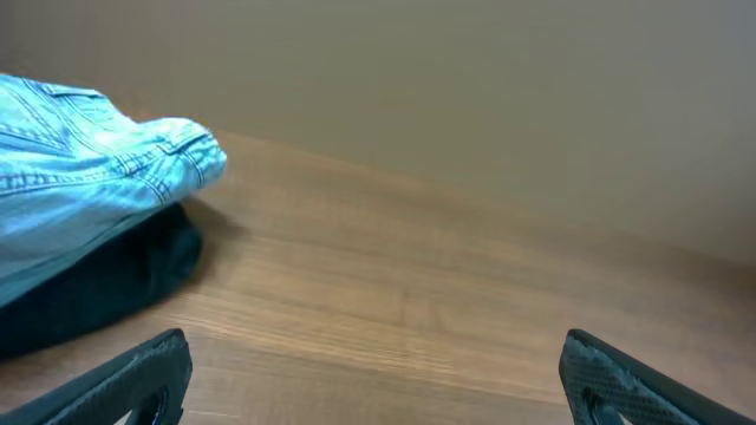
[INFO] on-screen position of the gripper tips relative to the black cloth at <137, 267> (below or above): below
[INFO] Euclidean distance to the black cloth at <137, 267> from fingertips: 25.5 centimetres
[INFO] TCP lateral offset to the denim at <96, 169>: left 19.5 centimetres
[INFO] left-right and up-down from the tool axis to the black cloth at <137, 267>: left 17.7 centimetres, down 8.6 centimetres
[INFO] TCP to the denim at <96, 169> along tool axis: 17.8 centimetres
